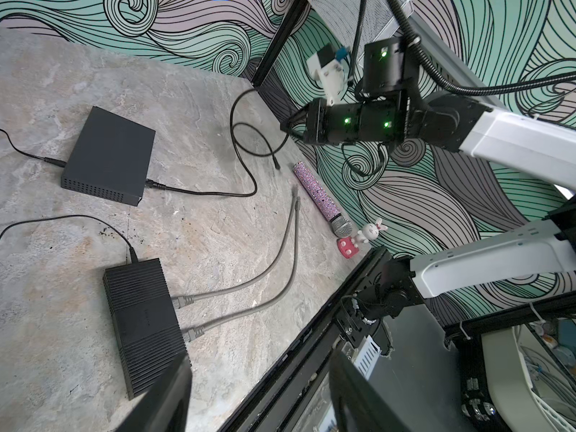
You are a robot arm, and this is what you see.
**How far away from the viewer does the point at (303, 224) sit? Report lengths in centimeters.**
62.5 cm

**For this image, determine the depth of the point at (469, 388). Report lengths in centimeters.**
63.5 cm

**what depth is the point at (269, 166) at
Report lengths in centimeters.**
67.3 cm

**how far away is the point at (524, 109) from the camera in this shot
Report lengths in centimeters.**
61.4 cm

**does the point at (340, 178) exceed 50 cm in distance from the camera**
yes

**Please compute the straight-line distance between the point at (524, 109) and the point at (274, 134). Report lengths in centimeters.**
60.1 cm

